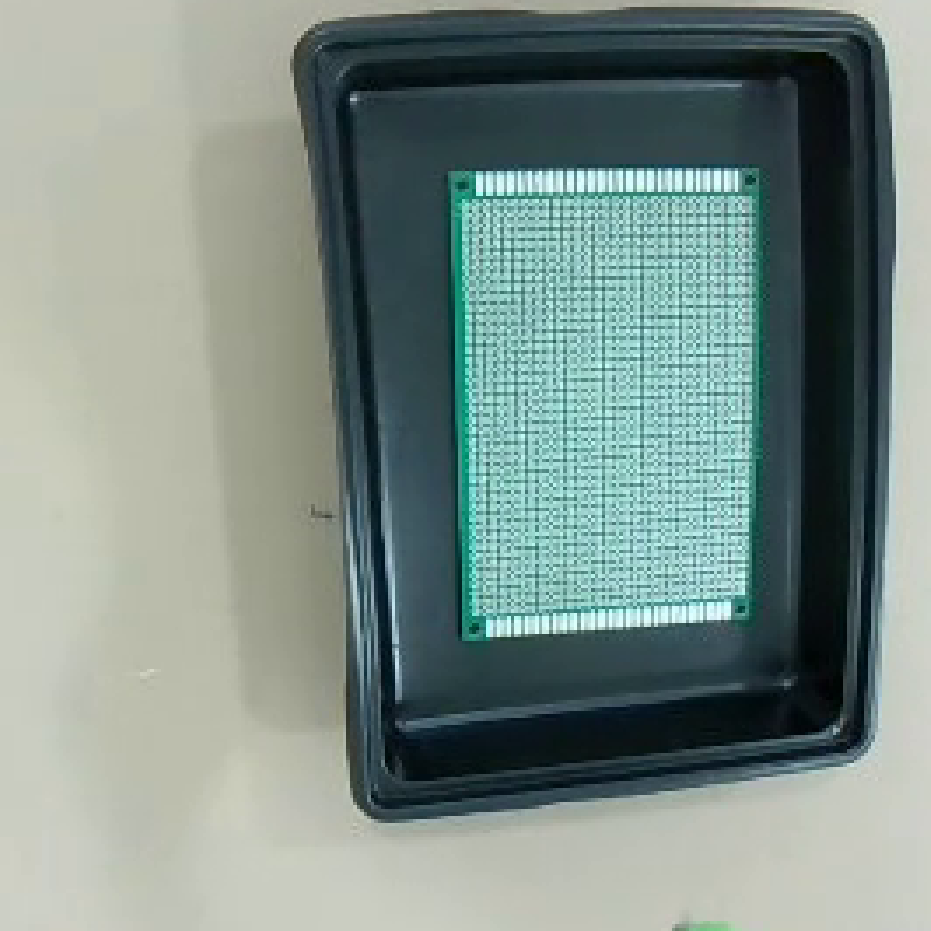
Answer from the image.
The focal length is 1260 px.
Input: Which way should the wrist camera pan, left or right, to push the dotted green board @ (607, 285) out of the image soonest?
Output: left
Input: Should the camera swing right or left to carry the dotted green board @ (607, 285) away from the centre of the view?
Output: left
